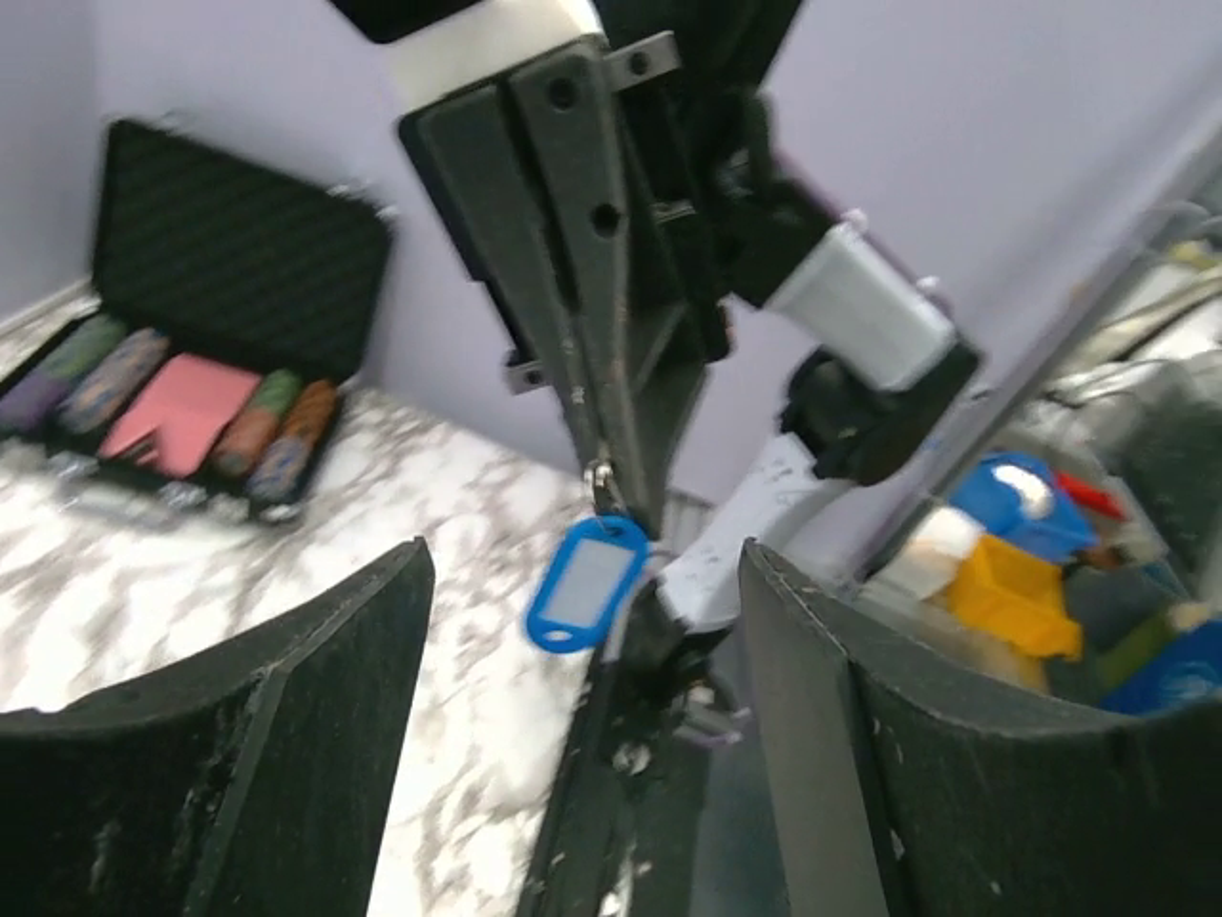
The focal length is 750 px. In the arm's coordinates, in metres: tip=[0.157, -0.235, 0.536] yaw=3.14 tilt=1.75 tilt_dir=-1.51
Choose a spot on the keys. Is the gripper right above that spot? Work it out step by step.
Keys: at (589, 583)
Where the gripper would land: below the picture
Error right in the picture: about 0.011 m
Error up in the picture: about 0.024 m
Picture right, in the arm's axes = (cos(yaw), sin(yaw)) = (cos(3.14), sin(3.14)) = (-1.000, 0.002)
Picture up, in the arm's axes = (-sin(yaw), cos(yaw)) = (-0.002, -1.000)
Move = error right * picture right + error up * picture up = 0.011 * (-1.000, 0.002) + 0.024 * (-0.002, -1.000) = (-0.011, -0.024) m
Goal = tip + move = (0.157, -0.235) + (-0.011, -0.024) = (0.146, -0.259) m
Length of the move = sqrt((-0.011)^2 + (-0.024)^2) = 0.026 m
Lined up (within 0.02 m)? 0.026 >= 0.02, so no
